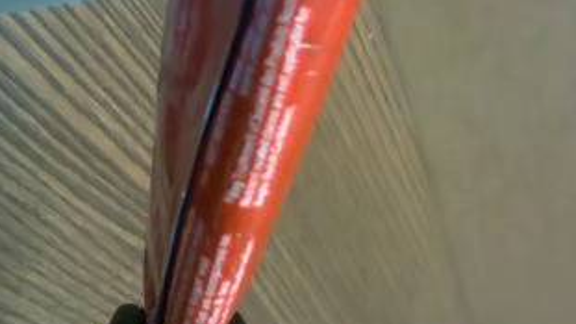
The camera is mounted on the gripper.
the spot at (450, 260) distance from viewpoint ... 20.5 inches
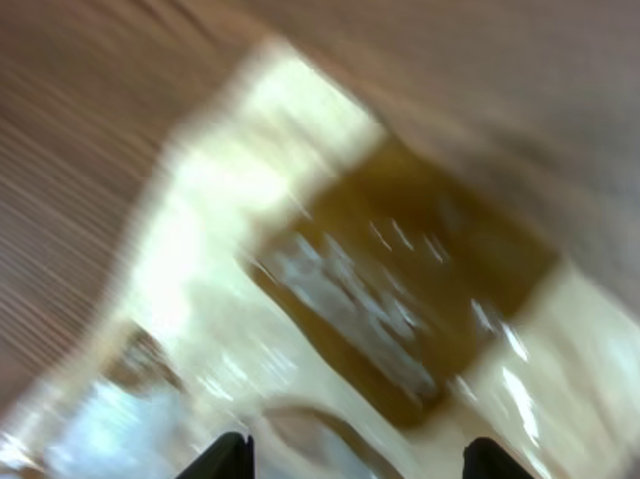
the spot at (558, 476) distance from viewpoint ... 5.8 inches
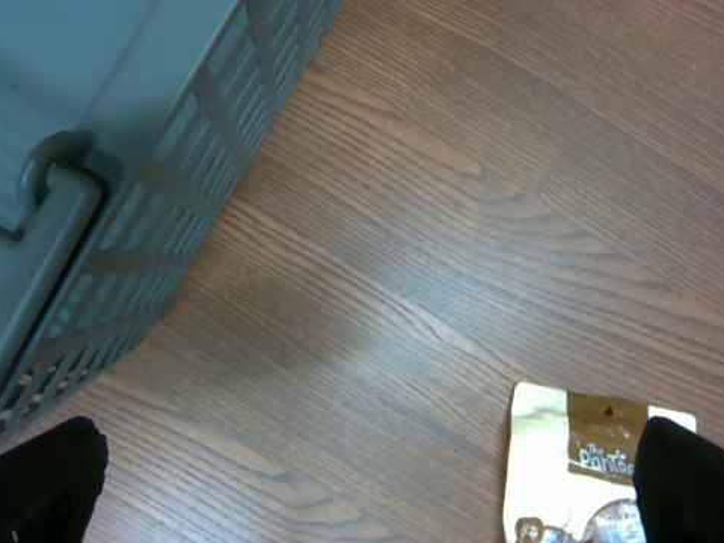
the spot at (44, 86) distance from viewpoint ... 13.6 inches
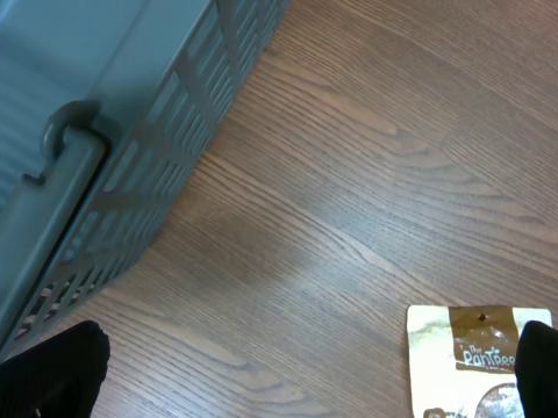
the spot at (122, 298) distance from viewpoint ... 15.1 inches
